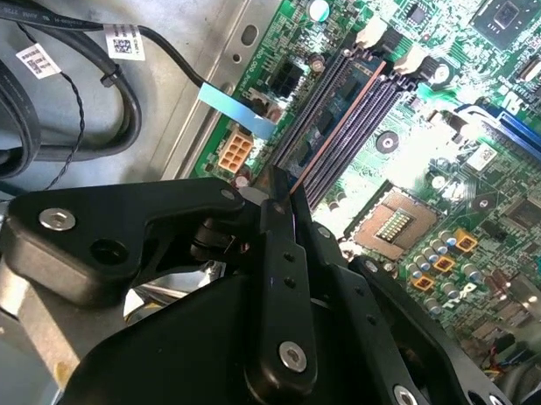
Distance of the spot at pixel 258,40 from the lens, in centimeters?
around 15.7 cm
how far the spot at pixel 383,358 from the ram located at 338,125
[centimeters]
around 11.5 cm
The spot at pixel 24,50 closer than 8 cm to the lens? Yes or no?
no
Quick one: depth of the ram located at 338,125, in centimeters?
around 16.4 cm
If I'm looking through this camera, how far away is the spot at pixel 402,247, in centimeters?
around 21.1 cm
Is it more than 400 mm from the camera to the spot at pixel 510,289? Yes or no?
no
